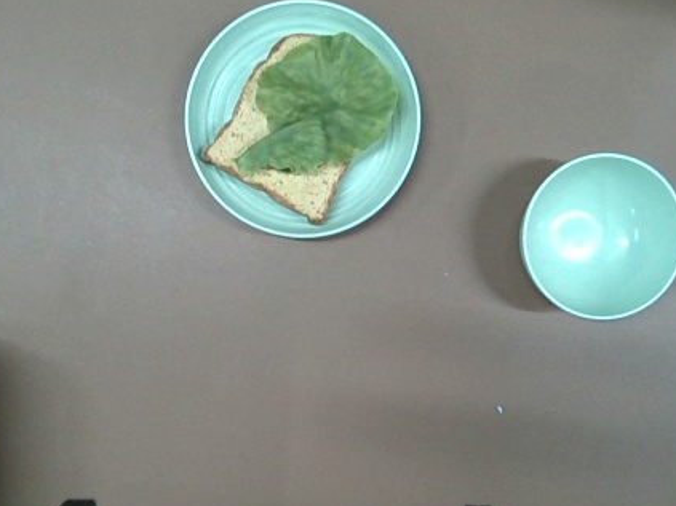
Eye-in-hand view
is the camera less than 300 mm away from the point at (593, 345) no
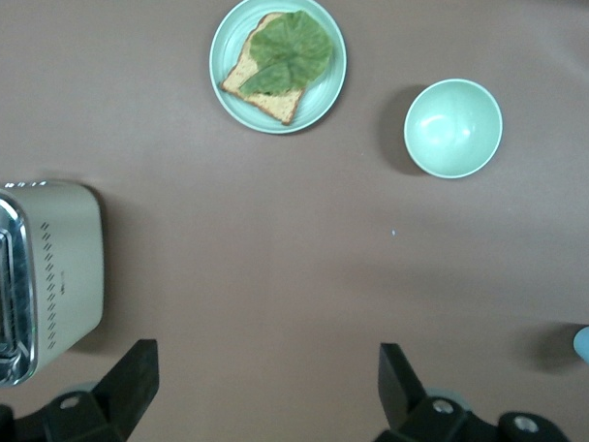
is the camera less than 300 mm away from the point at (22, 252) no
